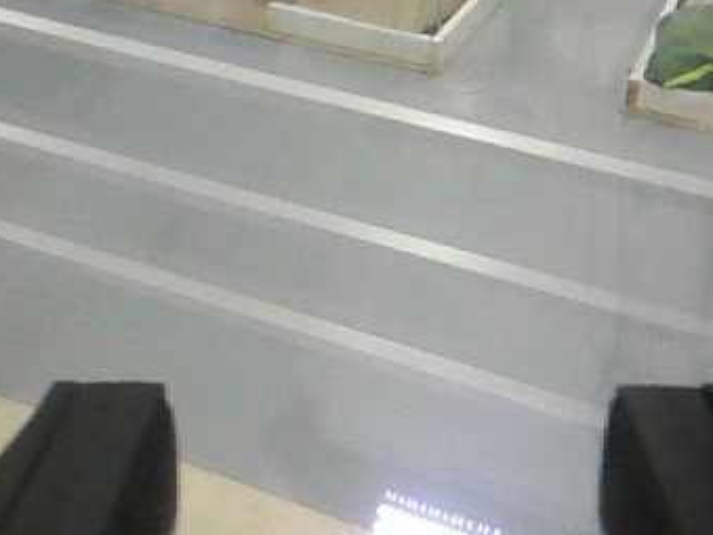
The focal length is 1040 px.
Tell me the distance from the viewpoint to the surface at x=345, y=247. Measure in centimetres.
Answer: About 51.4 cm.
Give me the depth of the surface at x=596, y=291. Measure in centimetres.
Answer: About 46.7 cm.
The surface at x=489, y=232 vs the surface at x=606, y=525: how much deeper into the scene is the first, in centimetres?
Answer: About 35.9 cm.
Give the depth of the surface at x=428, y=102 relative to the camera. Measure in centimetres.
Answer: About 46.1 cm.
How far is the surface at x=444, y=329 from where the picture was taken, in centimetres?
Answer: About 51.5 cm.
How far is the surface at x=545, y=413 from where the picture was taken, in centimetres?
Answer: About 50.8 cm.
